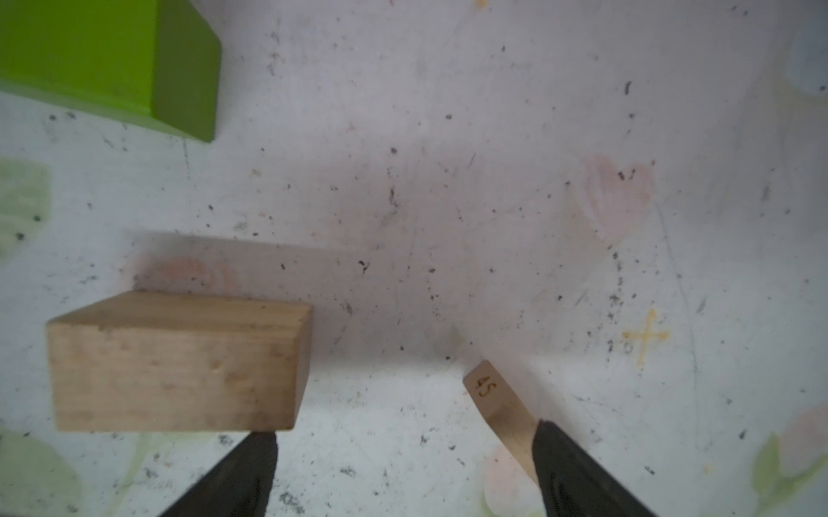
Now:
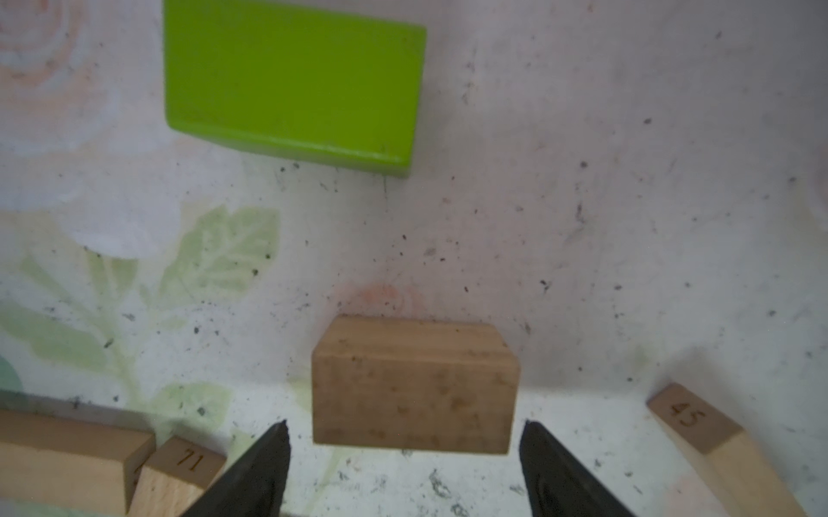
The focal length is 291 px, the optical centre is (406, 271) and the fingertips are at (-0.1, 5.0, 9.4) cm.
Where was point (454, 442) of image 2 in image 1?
[231, 419]
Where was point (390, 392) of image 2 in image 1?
[150, 366]
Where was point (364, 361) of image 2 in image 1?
[114, 331]
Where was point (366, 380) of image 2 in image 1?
[119, 354]
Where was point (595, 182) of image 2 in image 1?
[405, 168]
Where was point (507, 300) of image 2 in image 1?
[326, 280]
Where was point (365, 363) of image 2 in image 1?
[116, 334]
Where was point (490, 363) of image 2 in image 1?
[265, 334]
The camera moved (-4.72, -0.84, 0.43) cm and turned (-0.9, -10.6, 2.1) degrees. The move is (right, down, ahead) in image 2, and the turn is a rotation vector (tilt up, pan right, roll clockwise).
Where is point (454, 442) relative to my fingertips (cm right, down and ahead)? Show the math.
Same point in image 1: (231, 419)
Lens distortion: small
With the camera's turn undone = (231, 419) rotated by (0.9, 10.6, -2.1) degrees = (303, 406)
Parallax in x = 303 − 454 = -151 px
Pixels from centre = 303 − 406 = -103 px
Depth = (focal length × move right − pixels from centre × move ahead) ÷ parallax = (291 × (-4.72) − (-103) × 0.43) ÷ (-151) = (-1373.52 − (-44.29)) ÷ (-151) = -1329.23 ÷ (-151) = 8.8 cm
Right of the camera ≈ 1.5 cm
Down from the camera ≈ 4.8 cm
Offset = (right, down, depth) − fingertips = (1.5, 4.8, 8.8) − (-0.1, 5.0, 9.4) = (1.6, -0.2, -0.6) cm
Would the fingertips close on that exact spot? yes
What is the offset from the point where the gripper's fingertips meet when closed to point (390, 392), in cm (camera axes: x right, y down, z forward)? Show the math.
Same point in image 1: (150, 366)
Lens distortion: small
With the camera's turn undone = (150, 366) rotated by (0.9, 10.6, -2.1) degrees = (237, 357)
Parallax in x = 237 − 390 = -153 px
Pixels from centre = 237 − 406 = -169 px
Depth = (focal length × move right − pixels from centre × move ahead) ÷ parallax = (291 × (-4.72) − (-169) × 0.43) ÷ (-153) = (-1373.52 − (-72.67)) ÷ (-153) = -1300.85 ÷ (-153) = 8.5 cm
Right of the camera ≈ -0.5 cm
Down from the camera ≈ 3.3 cm
Offset = (right, down, depth) − fingertips = (-0.5, 3.3, 8.5) − (-0.1, 5.0, 9.4) = (-0.4, -1.7, -0.9) cm
Would the fingertips close on that exact spot? no
